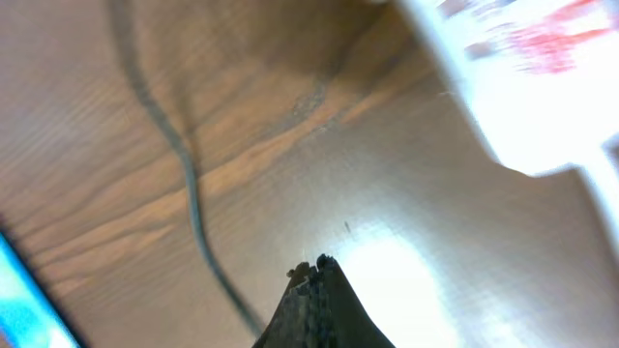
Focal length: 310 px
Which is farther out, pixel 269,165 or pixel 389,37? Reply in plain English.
Pixel 269,165 is the farther one.
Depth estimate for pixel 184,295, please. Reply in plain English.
Its depth is about 23.7 centimeters.
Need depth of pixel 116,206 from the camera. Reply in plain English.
Maybe 23.6 centimeters.
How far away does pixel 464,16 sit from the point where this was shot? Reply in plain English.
Looks like 13.4 centimeters.
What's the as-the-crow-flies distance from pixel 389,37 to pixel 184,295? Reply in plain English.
Looks like 22.6 centimeters.
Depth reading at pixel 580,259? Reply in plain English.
Maybe 16.5 centimeters.
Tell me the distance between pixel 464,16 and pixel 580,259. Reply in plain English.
I'd say 14.0 centimeters.
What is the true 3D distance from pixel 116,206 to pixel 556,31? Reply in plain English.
Around 28.1 centimeters.
